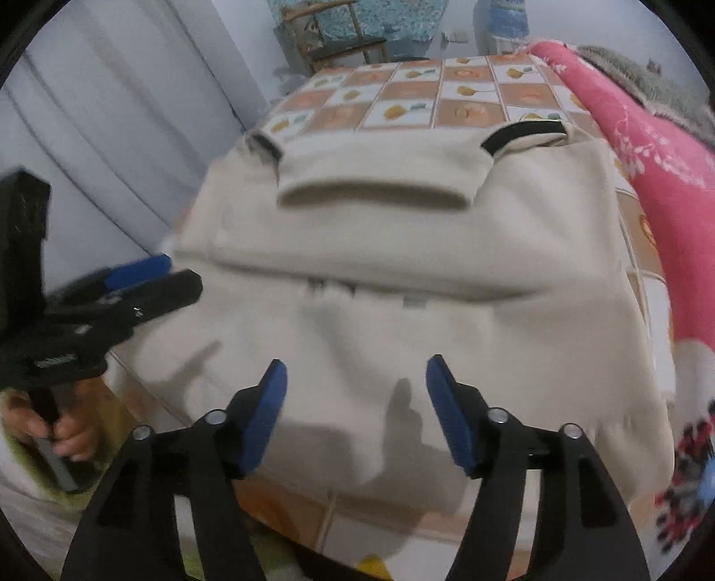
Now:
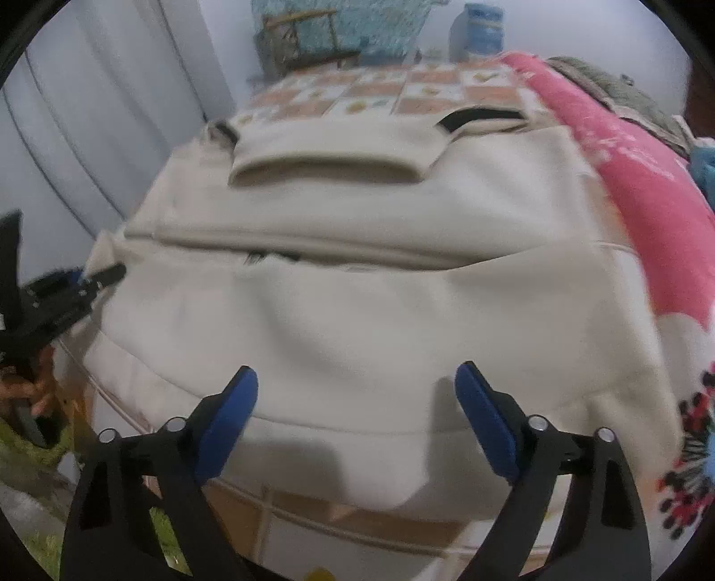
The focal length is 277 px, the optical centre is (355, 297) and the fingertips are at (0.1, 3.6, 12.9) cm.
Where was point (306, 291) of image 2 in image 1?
[364, 321]
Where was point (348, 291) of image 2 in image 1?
[402, 321]
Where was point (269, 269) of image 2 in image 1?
[329, 299]
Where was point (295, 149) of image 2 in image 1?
[344, 172]
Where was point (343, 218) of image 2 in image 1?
[396, 251]
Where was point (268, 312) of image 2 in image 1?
[331, 340]
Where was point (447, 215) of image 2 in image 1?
[493, 250]
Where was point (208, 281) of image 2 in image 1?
[270, 307]
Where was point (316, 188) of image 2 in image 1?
[365, 213]
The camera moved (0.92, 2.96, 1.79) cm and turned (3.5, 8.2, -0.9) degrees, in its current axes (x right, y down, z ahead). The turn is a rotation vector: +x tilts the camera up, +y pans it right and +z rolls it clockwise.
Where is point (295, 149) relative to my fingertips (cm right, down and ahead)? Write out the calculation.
Match in image 1: (344, 172)
Lens distortion: too large to triangulate
Depth ≈ 20.1 cm
Right of the camera ≈ -4.9 cm
Down from the camera ≈ -12.2 cm
Offset = (right, down, depth) - fingertips = (-4.9, -12.2, 20.1) - (0.1, 3.6, 12.9) = (-5.0, -15.8, 7.2) cm
Between the fingers? no
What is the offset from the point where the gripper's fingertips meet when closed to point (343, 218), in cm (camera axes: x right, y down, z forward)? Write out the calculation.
Match in image 1: (396, 251)
Lens distortion: small
Corrected for the turn = (396, 251) rotated by (-3.5, -8.2, 0.9) degrees = (356, 269)
Shift in y = 269 - 218 = 51 px
Pixels from centre = 269 - 297 = -28 px
Depth = (focal length · move down - pixels from centre · move ahead) / shift = (277 · 2.96 - (-28) · 1.79) / 51 = (819.92 - (-50.12)) / 51 = 870.04 / 51 = 17.1 cm
Right of the camera = (x - centre x) · depth / focal length = (343 - 355) · 17.1 / 277 = -0.7 cm
Down from the camera = (y - centre y) · depth / focal length = (218 - 297) · 17.1 / 277 = -4.9 cm
Offset = (right, down, depth) - fingertips = (-0.7, -4.9, 17.1) - (0.1, 3.6, 12.9) = (-0.8, -8.5, 4.2) cm
Between the fingers? no
